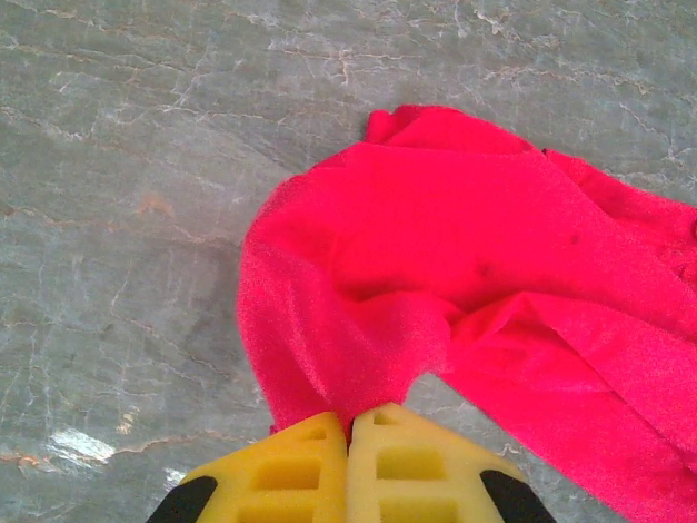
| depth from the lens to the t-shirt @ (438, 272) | 271mm |
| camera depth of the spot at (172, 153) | 242mm |
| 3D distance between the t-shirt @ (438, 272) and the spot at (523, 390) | 98mm |
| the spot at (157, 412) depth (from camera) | 241mm |
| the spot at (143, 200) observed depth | 239mm |
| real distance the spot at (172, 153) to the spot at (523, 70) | 233mm |
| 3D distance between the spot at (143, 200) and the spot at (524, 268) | 232mm |
